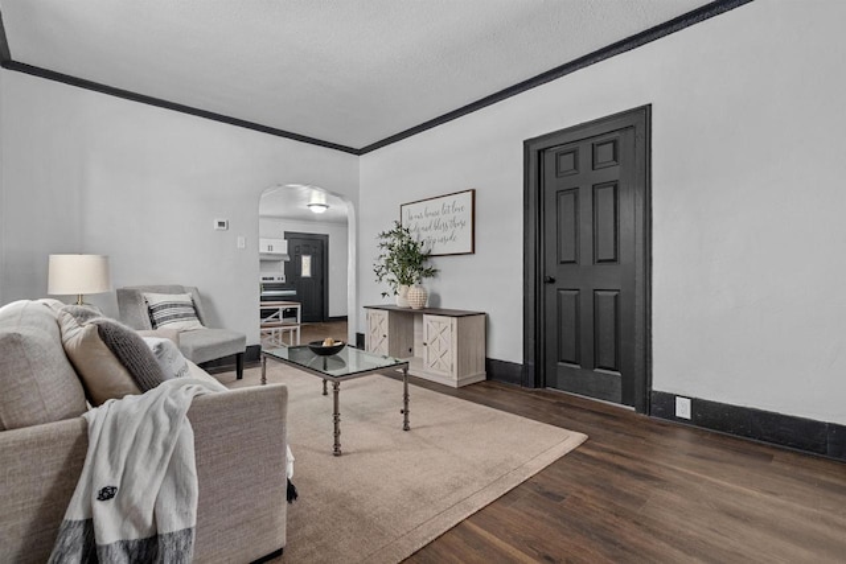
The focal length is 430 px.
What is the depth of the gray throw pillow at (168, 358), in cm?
172.3
